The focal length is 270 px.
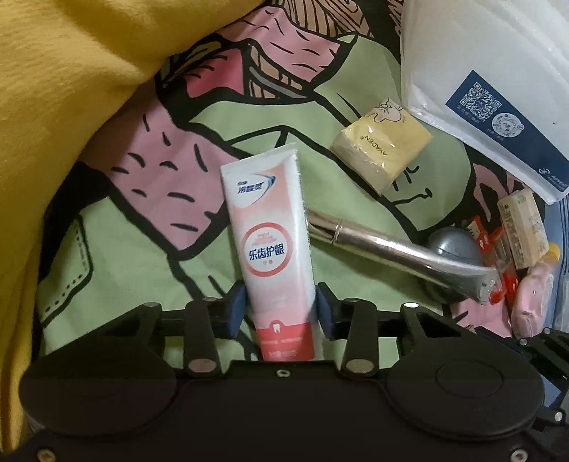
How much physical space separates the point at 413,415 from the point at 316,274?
134 mm

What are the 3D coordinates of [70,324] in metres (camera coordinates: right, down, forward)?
(-0.143, 0.064, 0.130)

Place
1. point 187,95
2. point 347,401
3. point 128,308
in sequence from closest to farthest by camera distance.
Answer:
point 347,401, point 128,308, point 187,95

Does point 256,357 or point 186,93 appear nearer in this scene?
point 256,357

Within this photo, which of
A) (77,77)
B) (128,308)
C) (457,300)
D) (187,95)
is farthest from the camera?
(187,95)

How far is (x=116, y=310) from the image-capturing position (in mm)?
142

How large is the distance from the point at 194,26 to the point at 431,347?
9.18 inches

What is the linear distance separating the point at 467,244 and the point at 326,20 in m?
0.288

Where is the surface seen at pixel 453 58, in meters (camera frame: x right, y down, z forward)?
(0.134, -0.135, 0.147)

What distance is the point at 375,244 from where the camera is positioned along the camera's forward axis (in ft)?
0.528

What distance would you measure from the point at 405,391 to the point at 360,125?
0.174 metres

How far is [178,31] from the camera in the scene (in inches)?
5.46

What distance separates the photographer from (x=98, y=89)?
10.4 centimetres

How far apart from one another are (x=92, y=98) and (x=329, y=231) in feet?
0.533

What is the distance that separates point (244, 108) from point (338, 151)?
0.260 feet

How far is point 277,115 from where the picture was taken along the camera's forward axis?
197 mm

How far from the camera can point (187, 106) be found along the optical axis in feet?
0.622

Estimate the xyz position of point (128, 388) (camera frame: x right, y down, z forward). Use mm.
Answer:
(-36, 37, 47)

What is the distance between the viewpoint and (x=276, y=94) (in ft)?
0.665

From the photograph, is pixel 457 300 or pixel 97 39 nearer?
pixel 97 39

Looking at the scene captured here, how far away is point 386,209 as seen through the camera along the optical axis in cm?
19.4

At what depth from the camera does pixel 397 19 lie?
10.69 inches

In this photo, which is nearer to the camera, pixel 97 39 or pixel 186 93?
pixel 97 39
